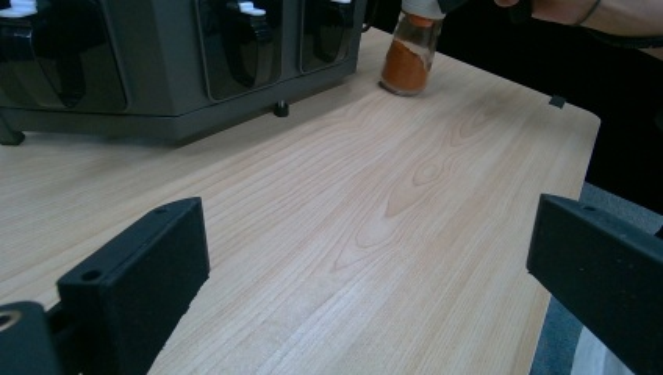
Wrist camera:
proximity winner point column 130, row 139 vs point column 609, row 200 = point column 130, row 139
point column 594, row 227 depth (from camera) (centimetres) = 7.5
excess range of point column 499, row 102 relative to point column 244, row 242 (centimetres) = 28.5
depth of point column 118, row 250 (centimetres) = 6.4
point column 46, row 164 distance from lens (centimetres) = 29.7
